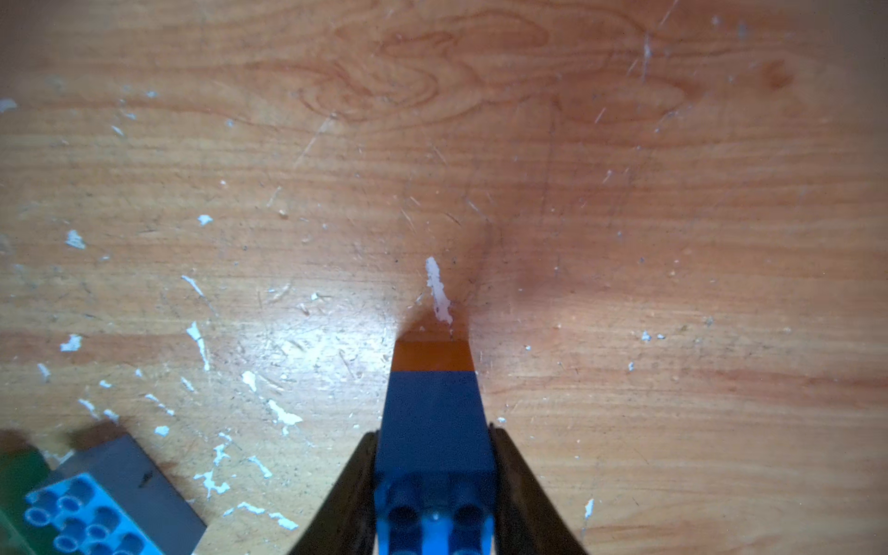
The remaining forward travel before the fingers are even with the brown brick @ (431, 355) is three centimetres.
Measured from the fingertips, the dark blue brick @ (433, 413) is one centimetre away.
